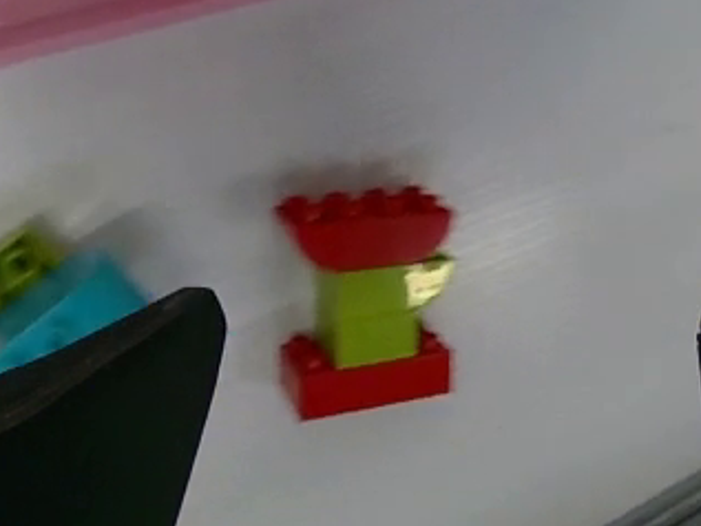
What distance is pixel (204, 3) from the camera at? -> Its depth is about 242 millimetres.
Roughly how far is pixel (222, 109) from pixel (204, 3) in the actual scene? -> It comes to 83 millimetres.
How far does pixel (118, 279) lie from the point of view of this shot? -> Somewhere near 286 millimetres.
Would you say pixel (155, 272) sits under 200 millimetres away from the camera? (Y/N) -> N
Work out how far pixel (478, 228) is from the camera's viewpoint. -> Depth: 371 millimetres.
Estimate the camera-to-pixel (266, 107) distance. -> The depth is 328 millimetres.
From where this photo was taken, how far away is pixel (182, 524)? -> About 368 millimetres.
